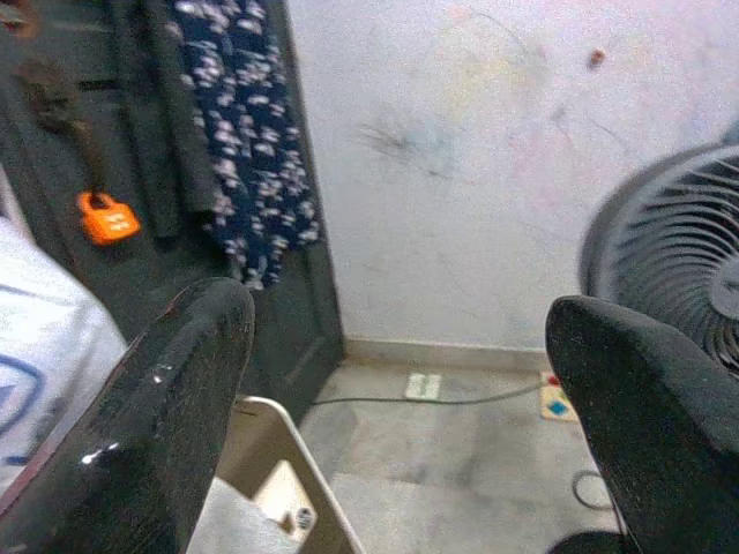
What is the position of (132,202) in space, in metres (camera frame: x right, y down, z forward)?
(-0.396, -0.121, 0.775)

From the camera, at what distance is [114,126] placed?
2.446ft

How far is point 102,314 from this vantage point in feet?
1.216

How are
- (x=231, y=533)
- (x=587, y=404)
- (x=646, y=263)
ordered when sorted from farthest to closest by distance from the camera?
(x=646, y=263)
(x=231, y=533)
(x=587, y=404)

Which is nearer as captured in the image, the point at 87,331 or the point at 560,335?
the point at 560,335

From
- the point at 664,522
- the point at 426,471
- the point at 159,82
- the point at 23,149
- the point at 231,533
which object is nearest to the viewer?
the point at 664,522

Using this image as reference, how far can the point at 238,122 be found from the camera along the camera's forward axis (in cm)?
91.3

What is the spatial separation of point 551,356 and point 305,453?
0.274 metres

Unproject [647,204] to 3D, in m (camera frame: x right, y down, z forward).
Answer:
(0.262, -0.068, 0.447)

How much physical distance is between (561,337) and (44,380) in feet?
1.049

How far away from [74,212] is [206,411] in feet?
2.422

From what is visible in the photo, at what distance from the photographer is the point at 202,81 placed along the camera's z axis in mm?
811

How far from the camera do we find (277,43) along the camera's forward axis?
1.063 meters

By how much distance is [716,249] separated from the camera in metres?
0.444

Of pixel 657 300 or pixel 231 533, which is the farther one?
pixel 657 300

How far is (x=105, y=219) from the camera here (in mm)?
694

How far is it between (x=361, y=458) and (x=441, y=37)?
3.443 ft

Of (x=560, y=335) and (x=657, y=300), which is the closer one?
(x=560, y=335)

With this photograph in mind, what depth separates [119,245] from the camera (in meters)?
0.750

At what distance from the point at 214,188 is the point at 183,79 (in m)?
0.184

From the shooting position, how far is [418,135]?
124.4 centimetres

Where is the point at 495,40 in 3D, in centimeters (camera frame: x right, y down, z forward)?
(29.1, -55.4, 110.5)

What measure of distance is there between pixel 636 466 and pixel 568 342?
0.029 m
